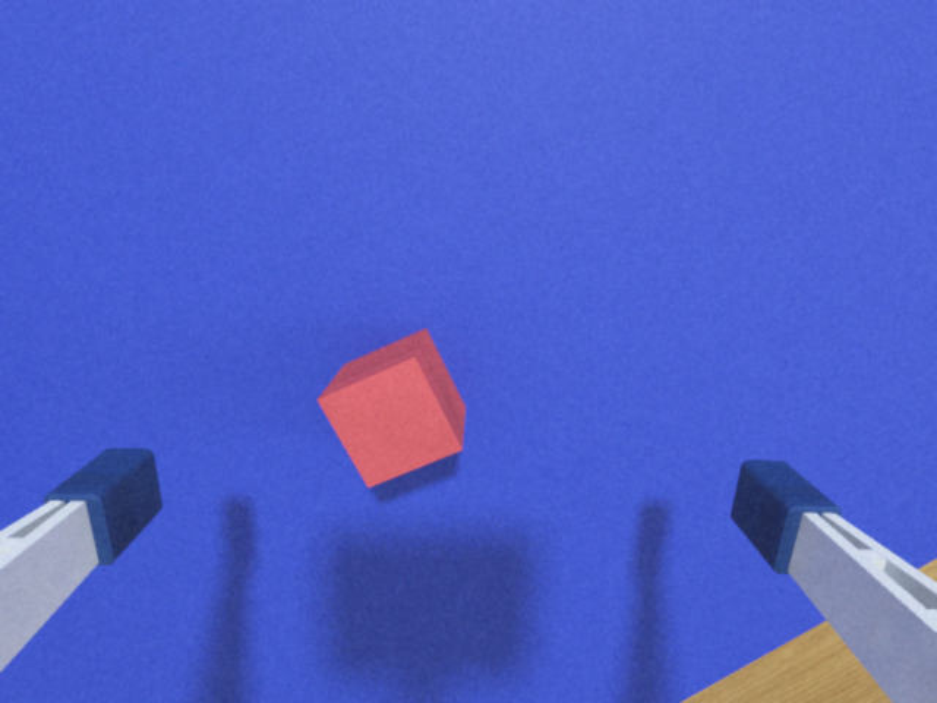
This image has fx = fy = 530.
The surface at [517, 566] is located seven centimetres from the end effector's fingertips.
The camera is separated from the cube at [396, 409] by twelve centimetres.
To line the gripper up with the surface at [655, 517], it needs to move six centimetres right.
